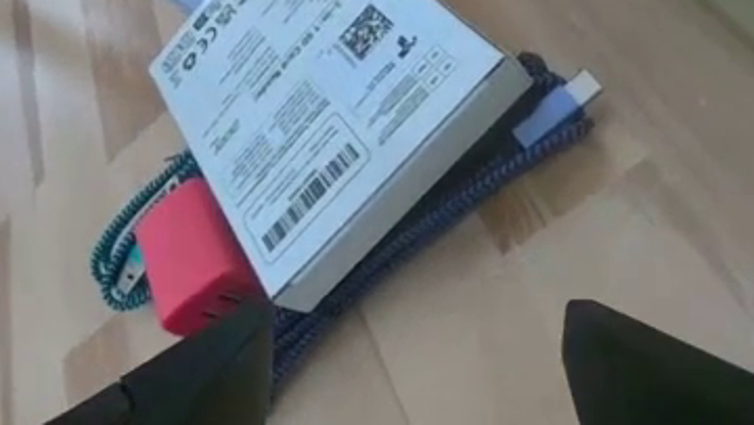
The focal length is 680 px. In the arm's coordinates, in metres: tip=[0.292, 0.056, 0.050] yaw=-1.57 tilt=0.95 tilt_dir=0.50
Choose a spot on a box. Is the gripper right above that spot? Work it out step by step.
Box: pixel (334, 84)
Going straight down, the gripper lands at: (562, 389)
Offset right in the picture ≈ -0.039 m
Offset up in the picture ≈ 0.078 m
Picture right, in the arm's axes = (cos(yaw), sin(yaw)) = (cos(-1.57), sin(-1.57)) = (0.001, -1.000)
Picture up, in the arm's axes = (-sin(yaw), cos(yaw)) = (1.000, 0.001)
Move = offset right × picture right + offset up × picture up = -0.039 × (0.001, -1.000) + 0.078 × (1.000, 0.001) = (0.078, 0.039) m
Target = tip + move = (0.292, 0.056) + (0.078, 0.039) = (0.370, 0.095) m
Distance to move = √(0.078² + 0.039²) = 0.087 m
Lined up (within 0.02 m)? 0.087 ≥ 0.02, so no
